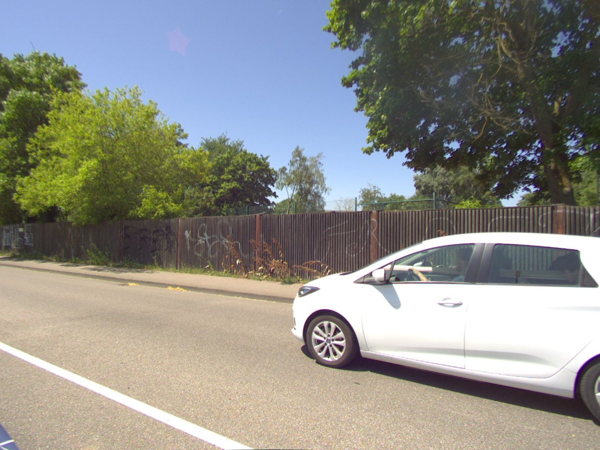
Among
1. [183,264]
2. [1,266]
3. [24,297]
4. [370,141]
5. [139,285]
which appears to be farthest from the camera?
[1,266]

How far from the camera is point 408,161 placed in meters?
18.7

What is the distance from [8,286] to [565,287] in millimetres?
13526

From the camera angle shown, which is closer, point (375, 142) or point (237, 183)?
point (375, 142)

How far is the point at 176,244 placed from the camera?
14.5 metres

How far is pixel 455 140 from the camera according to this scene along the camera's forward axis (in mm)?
15913

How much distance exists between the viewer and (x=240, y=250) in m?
12.7

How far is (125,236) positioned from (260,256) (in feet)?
25.8

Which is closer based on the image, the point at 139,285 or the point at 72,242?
the point at 139,285

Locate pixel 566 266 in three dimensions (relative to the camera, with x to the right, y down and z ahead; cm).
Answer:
(264, 40, 394)

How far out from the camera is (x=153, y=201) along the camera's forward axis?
15616 mm

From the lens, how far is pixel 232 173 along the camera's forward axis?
213 ft

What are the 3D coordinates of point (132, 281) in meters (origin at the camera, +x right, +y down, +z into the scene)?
(-5.50, 1.79, 11.94)

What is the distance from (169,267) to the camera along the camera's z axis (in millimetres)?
14608

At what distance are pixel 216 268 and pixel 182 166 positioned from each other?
5.43 meters

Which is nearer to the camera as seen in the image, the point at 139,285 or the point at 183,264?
the point at 139,285

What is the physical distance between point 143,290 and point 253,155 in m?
58.3

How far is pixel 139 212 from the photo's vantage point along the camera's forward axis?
15.7 m

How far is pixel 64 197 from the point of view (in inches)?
584

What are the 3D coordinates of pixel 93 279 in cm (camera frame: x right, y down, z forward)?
(-755, 194, 1314)

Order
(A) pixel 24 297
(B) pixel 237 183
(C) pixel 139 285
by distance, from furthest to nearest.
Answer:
1. (B) pixel 237 183
2. (C) pixel 139 285
3. (A) pixel 24 297

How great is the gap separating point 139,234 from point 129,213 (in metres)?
1.17

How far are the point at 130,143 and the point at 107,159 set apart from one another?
287 centimetres
